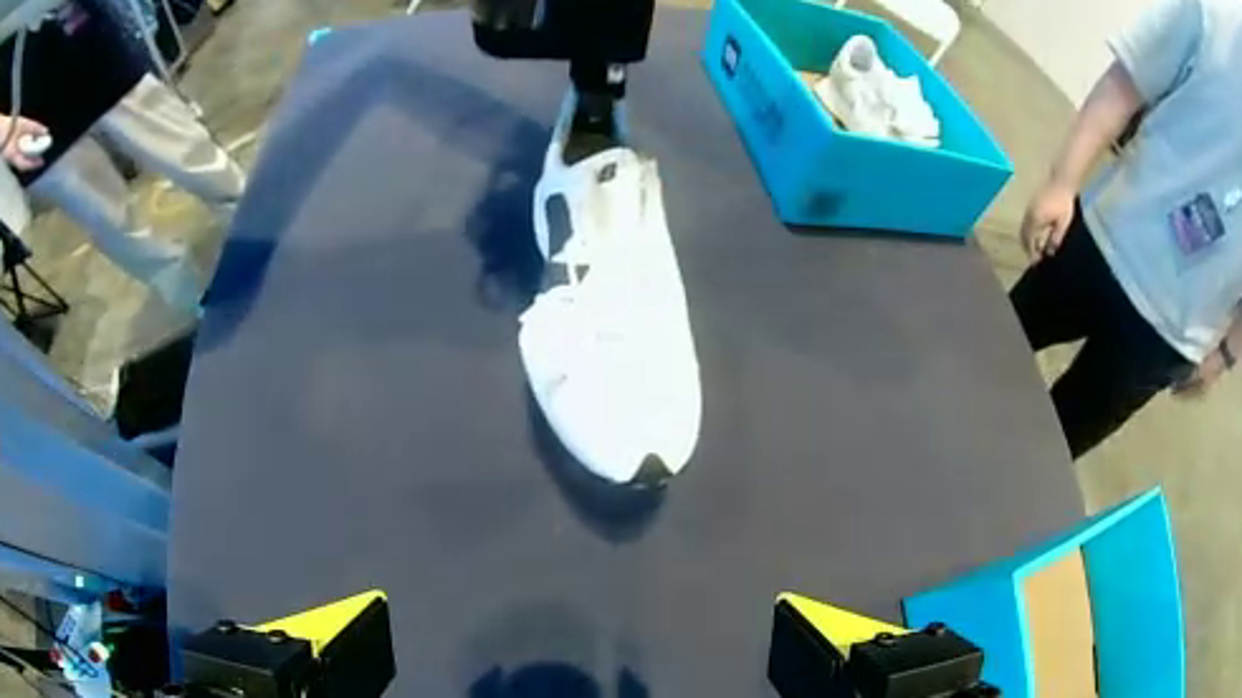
Q: Give your best guess for how wide the shoe at [608, 345] is. (Unit: centimeters) Just the number.
A: 10.2
Q: camera to the shoe at [608, 345] distance pls
(Unit: centimeters) Just the number.
A: 31.0
